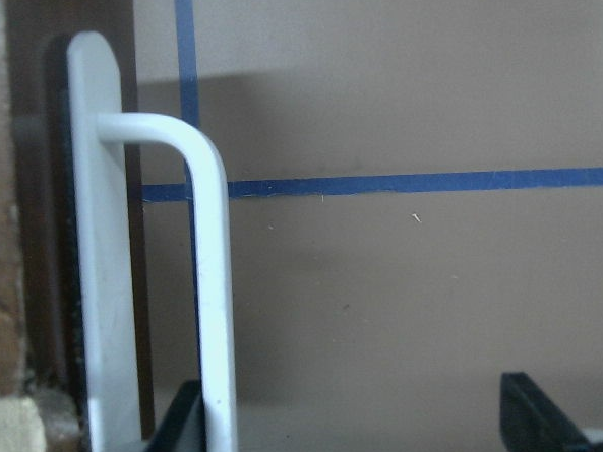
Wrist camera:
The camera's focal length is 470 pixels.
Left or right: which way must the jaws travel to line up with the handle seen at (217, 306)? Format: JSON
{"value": "left"}
